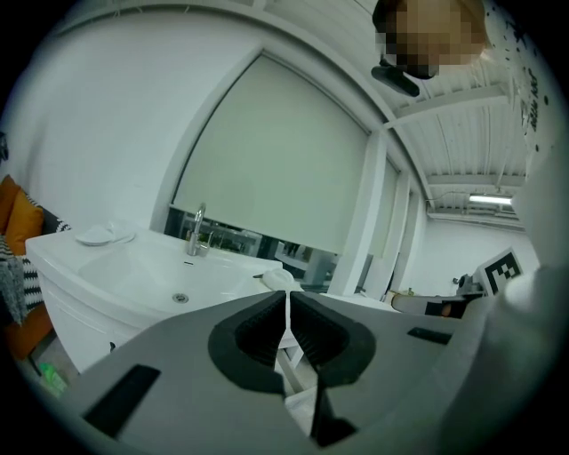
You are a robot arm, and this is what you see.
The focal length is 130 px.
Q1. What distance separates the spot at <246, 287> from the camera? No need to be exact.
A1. ~0.52m

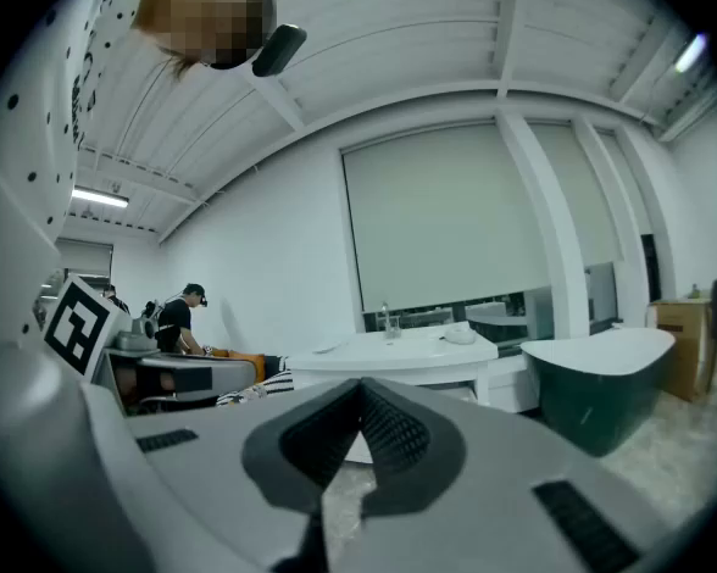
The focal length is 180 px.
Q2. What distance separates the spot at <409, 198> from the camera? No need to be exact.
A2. ~1.32m

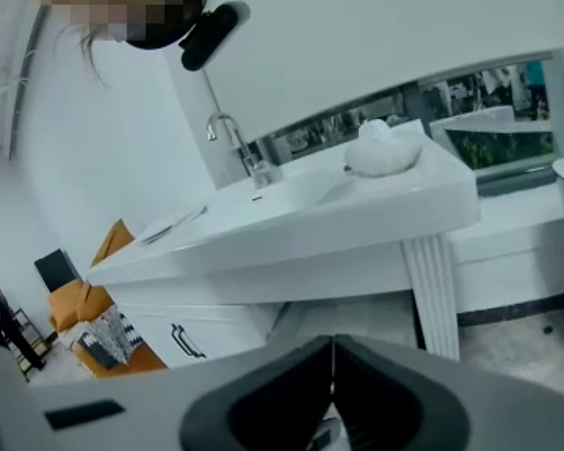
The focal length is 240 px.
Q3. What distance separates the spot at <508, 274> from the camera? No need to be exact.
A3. ~0.57m

